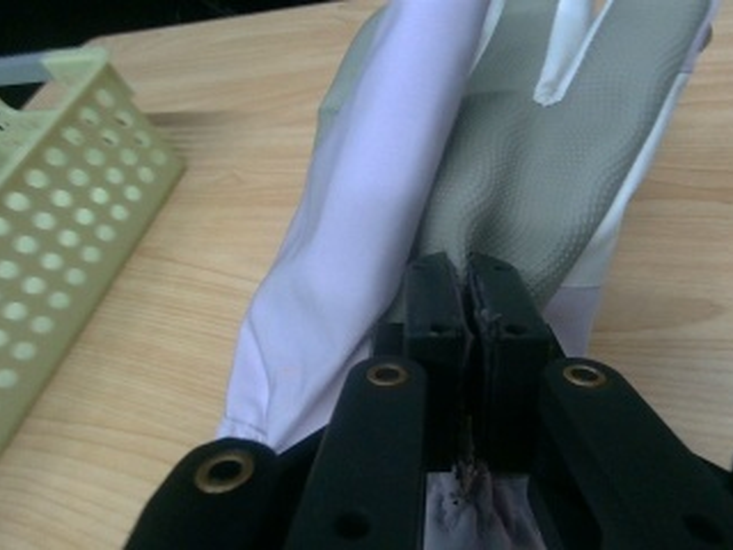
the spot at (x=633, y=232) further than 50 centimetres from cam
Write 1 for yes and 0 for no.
0

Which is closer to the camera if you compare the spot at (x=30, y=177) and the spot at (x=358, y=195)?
The spot at (x=358, y=195)

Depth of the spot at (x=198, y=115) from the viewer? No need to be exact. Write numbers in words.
Thirty-eight centimetres

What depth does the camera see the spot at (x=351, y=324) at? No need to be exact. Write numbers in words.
Thirteen centimetres

